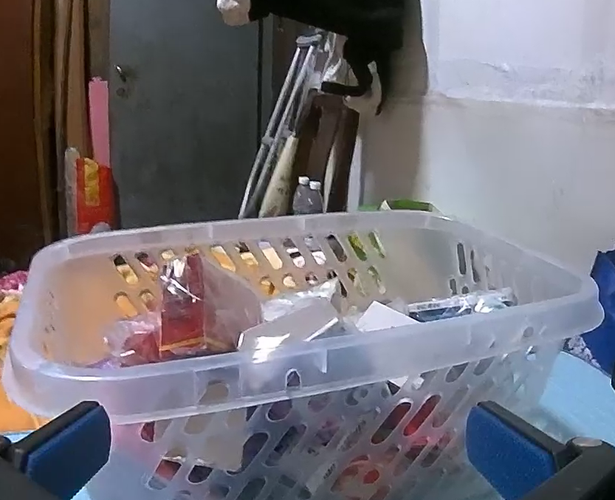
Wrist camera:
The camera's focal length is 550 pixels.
What's the depth of the spot at (217, 141) in this frame (meters)? -> Approx. 2.76 m.
what is the distance from camera to the spot at (217, 108) minus the distance to the spot at (39, 230)
I need it in meters. -> Approx. 0.48 m.
What's the depth of the spot at (40, 142) in this frame (meters)? -> Approx. 2.19 m.
Tell me the distance between the camera and the spot at (471, 273). I need it in meters. -> Approx. 0.37 m.
From where this photo was taken, how far away is the spot at (167, 108) (meters)? -> Approx. 2.62 m.
What's the camera's distance to the spot at (497, 380) (meters)? -> Approx. 0.25 m.
Let me check the distance from the spot at (217, 141) to the spot at (217, 108). I need it in meters. -> Approx. 0.17 m.
